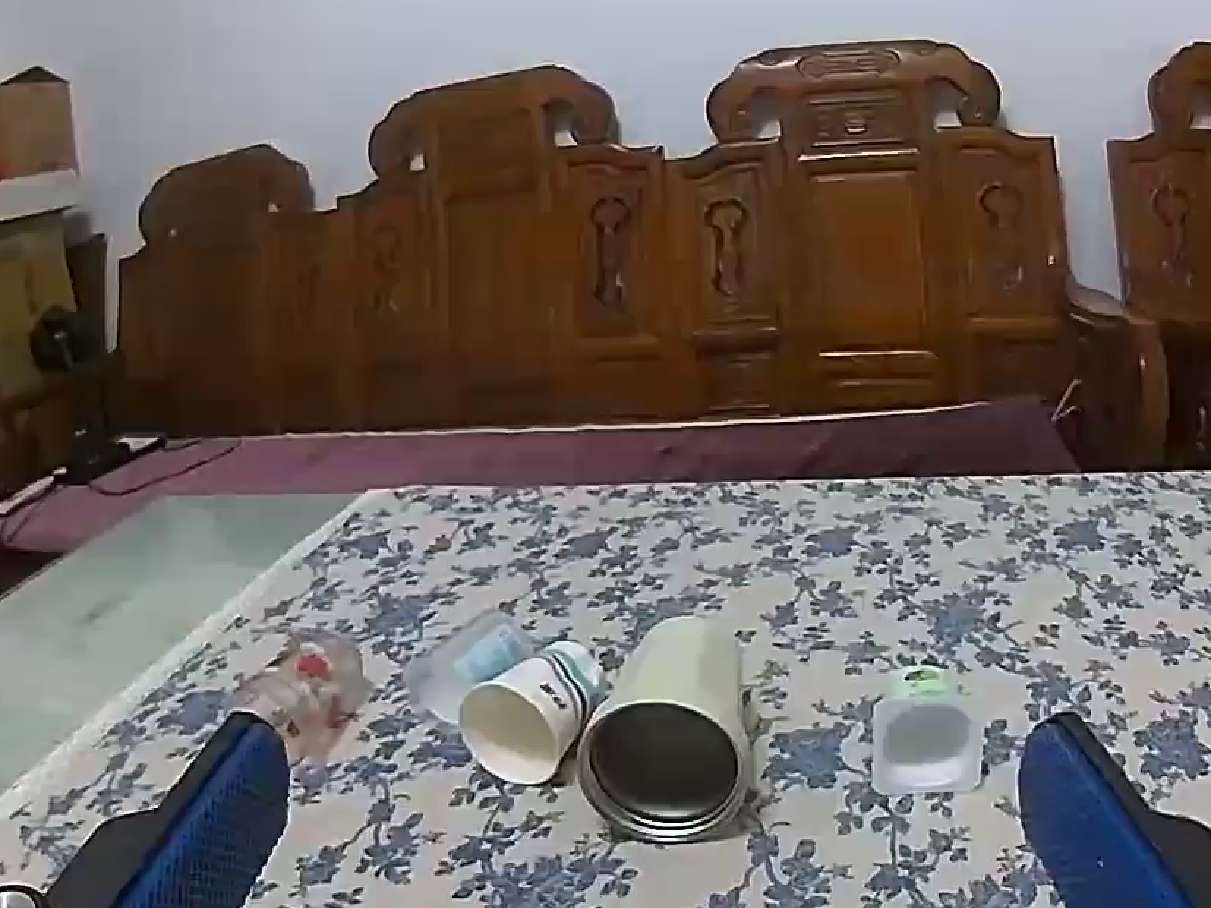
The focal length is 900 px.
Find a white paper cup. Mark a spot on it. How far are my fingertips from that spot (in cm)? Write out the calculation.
Where the fingertips would meet: at (660, 723), depth ~ 12.9 cm
White paper cup: at (523, 718), depth ~ 52.1 cm
Forward = object depth - fingertip depth = 52.1 - 12.9 = 39.2 cm
Right of the fingertips ~ -7.8 cm
Down from the fingertips ~ 10.9 cm
Straight-line distance = sqrt(forward**2 + right**2 + down**2) = sqrt(39.2**2 + (-7.8)**2 + 10.9**2) = 41.4 cm
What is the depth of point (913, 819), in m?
0.460
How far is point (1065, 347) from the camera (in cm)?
143.1
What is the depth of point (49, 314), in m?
1.775
